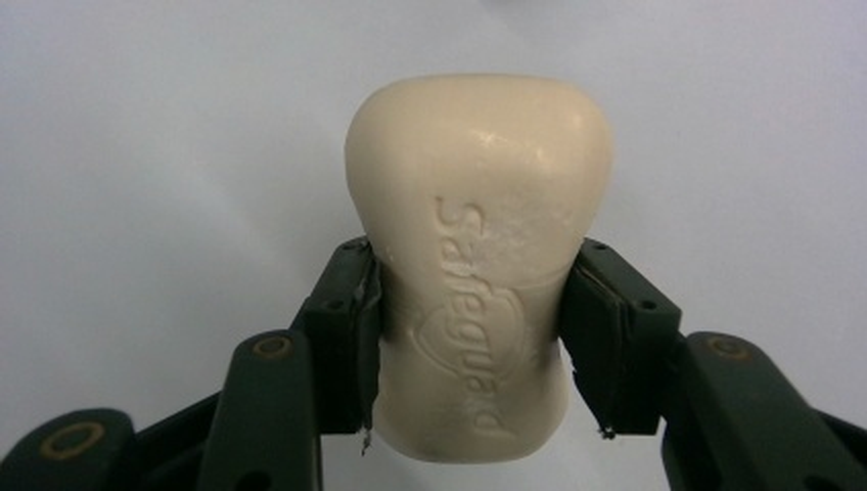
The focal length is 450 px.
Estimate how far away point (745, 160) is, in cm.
21.1
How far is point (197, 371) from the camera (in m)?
0.17
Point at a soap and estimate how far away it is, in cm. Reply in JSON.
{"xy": [479, 148], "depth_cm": 7.5}
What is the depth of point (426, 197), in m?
0.08
